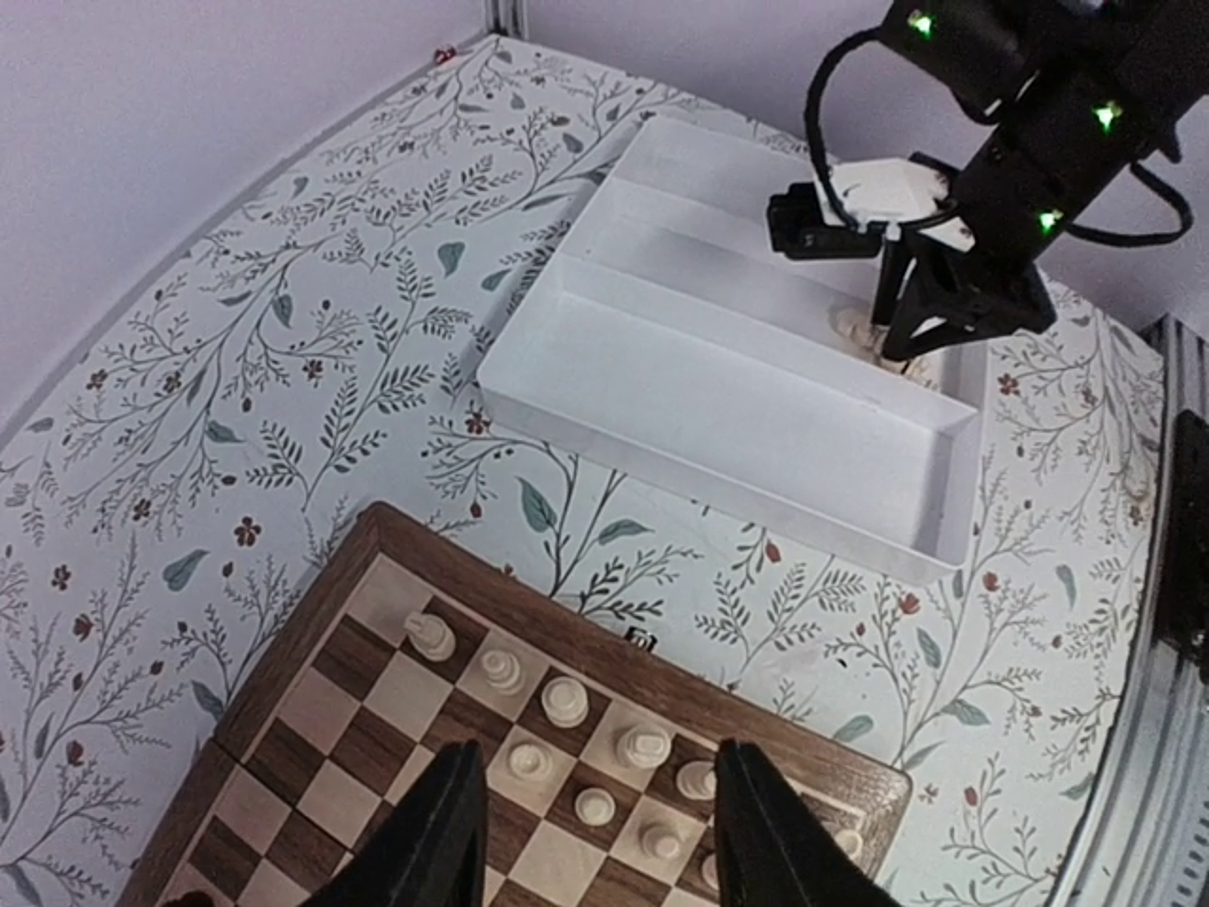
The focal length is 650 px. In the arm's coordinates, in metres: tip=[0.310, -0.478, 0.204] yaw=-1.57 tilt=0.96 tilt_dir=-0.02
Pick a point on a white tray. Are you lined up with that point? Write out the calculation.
White tray: pixel (669, 350)
Spot straight below the gripper: (589, 773)
Offset right in the image ≈ 0.045 m
Offset up in the image ≈ 0.228 m
Image right, in the arm's axes = (cos(yaw), sin(yaw)) = (cos(-1.57), sin(-1.57)) = (0.001, -1.000)
Image up, in the arm's axes = (-sin(yaw), cos(yaw)) = (1.000, 0.001)
Move = offset right × image right + offset up × image up = 0.045 × (0.001, -1.000) + 0.228 × (1.000, 0.001) = (0.228, -0.045) m
New position = tip + move = (0.310, -0.478) + (0.228, -0.045) = (0.538, -0.523) m
Distance to move = √(0.228² + (-0.045)²) = 0.232 m
Lined up (within 0.02 m)? 0.232 ≥ 0.02, so no
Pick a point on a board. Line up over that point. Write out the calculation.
Board: pixel (342, 717)
Spot straight below the gripper: (589, 773)
Offset right in the image ≈ -0.107 m
Offset up in the image ≈ 0.017 m
Image right, in the arm's axes = (cos(yaw), sin(yaw)) = (cos(-1.57), sin(-1.57)) = (0.001, -1.000)
Image up, in the arm's axes = (-sin(yaw), cos(yaw)) = (1.000, 0.001)
Move = offset right × image right + offset up × image up = -0.107 × (0.001, -1.000) + 0.017 × (1.000, 0.001) = (0.017, 0.107) m
New position = tip + move = (0.310, -0.478) + (0.017, 0.107) = (0.327, -0.371) m
Distance to move = √(0.017² + 0.107²) = 0.108 m
Already lined up (within 0.02 m)? 0.108 ≥ 0.02, so no
